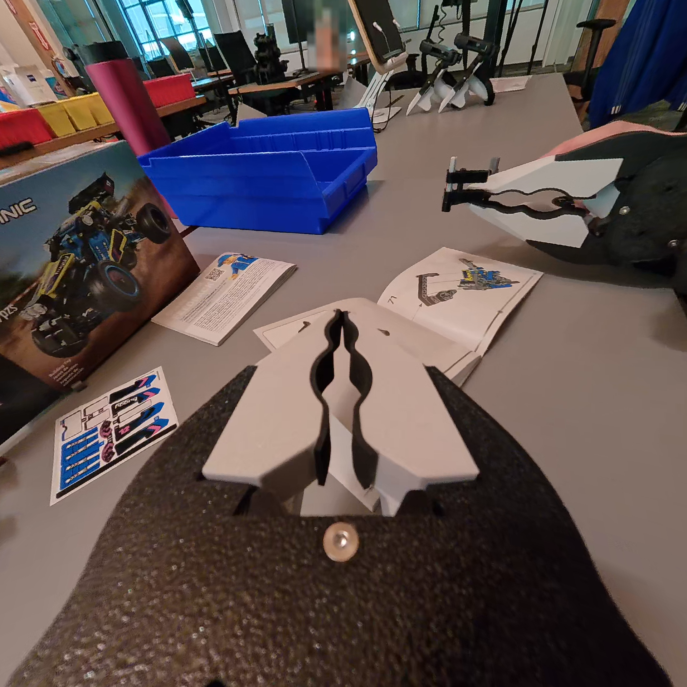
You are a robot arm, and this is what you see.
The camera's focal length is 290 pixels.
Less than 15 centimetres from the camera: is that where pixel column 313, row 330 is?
Yes.
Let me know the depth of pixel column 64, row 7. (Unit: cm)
431.4 centimetres.
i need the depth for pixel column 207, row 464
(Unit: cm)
6.6 centimetres.
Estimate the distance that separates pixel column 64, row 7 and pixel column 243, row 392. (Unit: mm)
7780 millimetres.
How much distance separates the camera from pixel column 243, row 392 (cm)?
8.6 centimetres.
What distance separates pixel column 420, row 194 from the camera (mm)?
444 millimetres.
